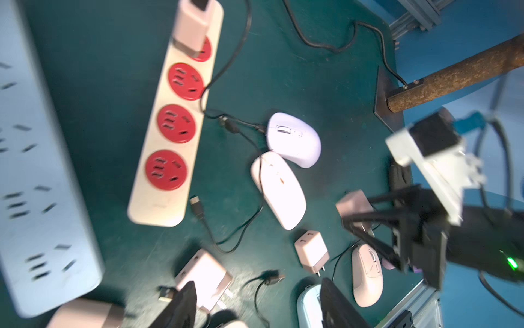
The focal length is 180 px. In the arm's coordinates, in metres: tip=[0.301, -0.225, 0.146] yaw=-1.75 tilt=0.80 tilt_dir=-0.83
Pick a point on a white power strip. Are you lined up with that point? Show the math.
White power strip: at (157, 206)
Spot straight below the gripper: (195, 241)
Offset right in the image ≈ -0.042 m
Offset up in the image ≈ 0.037 m
Image right, in the arm's axes = (cos(yaw), sin(yaw)) = (cos(-1.75), sin(-1.75)) = (-0.178, -0.984)
Image up, in the arm's axes = (-sin(yaw), cos(yaw)) = (0.984, -0.178)
Move = offset right × image right + offset up × image up = -0.042 × (-0.178, -0.984) + 0.037 × (0.984, -0.178) = (0.044, 0.035) m
Target = tip + move = (0.301, -0.225) + (0.044, 0.035) = (0.345, -0.190) m
Distance to move = √(0.044² + 0.035²) = 0.056 m
Lined up (within 0.02 m)? 0.056 ≥ 0.02, so no
